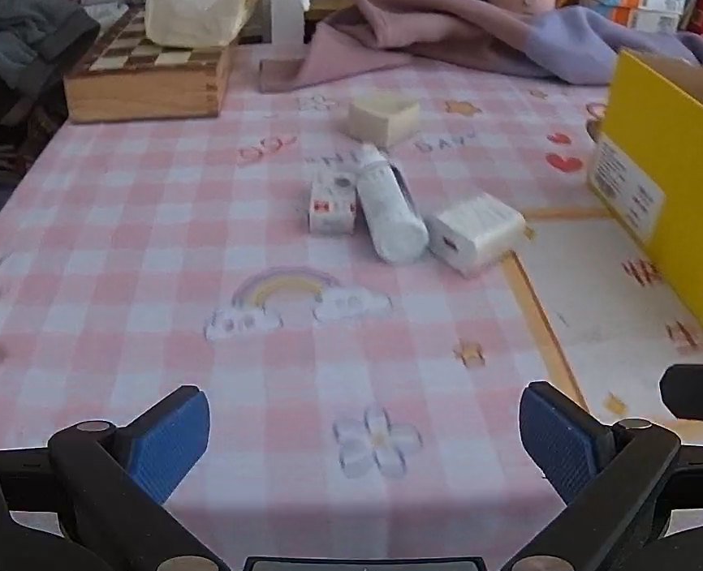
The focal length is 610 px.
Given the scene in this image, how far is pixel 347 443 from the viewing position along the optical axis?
0.916 ft

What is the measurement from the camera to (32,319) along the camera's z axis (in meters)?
0.325

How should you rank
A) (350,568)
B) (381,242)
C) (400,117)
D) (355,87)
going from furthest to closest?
(355,87), (400,117), (381,242), (350,568)

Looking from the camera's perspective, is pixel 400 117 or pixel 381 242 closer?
pixel 381 242

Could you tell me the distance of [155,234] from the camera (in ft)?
1.292

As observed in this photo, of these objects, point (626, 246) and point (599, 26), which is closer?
point (626, 246)

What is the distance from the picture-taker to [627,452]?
86 mm

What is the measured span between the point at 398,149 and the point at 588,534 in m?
0.456

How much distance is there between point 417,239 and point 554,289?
3.64 inches

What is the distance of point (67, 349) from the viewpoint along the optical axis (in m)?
0.310

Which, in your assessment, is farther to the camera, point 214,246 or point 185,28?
point 185,28

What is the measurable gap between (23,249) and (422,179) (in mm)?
301

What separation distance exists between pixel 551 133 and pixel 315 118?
0.736 feet

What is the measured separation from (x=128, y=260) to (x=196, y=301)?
63 millimetres

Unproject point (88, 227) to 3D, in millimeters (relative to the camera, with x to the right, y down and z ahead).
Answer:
(-185, -39, 396)

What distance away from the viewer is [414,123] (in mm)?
513

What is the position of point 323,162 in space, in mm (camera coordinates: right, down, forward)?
(-23, -98, 477)

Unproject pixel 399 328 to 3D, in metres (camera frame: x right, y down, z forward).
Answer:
(0.027, 0.024, 0.338)

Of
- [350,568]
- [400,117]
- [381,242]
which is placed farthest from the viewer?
[400,117]

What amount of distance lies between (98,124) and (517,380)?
43.5cm

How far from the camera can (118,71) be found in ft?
1.643

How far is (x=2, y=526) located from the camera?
6.4 centimetres

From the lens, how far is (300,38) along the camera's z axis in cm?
69.8
